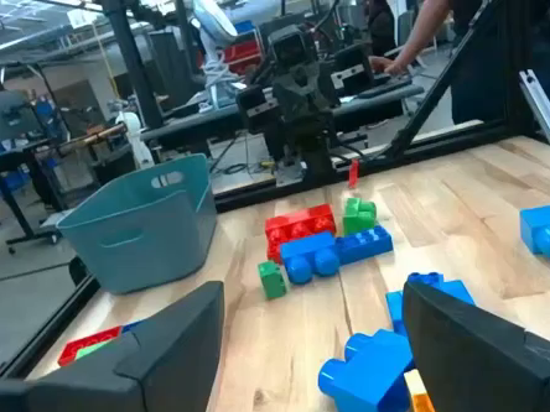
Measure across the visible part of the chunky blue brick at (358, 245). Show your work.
Physical size ≈ 6.2 cm
Opposite edges: (339, 252), (390, 236)
Apparent size = √((390 − 339)² + (252 − 236)²) = 53 px
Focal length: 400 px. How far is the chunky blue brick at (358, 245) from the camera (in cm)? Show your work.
Distance = focal length × physical size / apparent size = 400 × 6.2 / 53 = 46.8 cm
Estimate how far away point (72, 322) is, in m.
0.529
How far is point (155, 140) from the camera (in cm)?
118.2
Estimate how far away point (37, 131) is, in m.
4.206
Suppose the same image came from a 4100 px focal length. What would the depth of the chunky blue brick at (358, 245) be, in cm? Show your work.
Distance = focal length × physical size / apparent size = 4100 × 6.2 / 53 = 479.6 cm
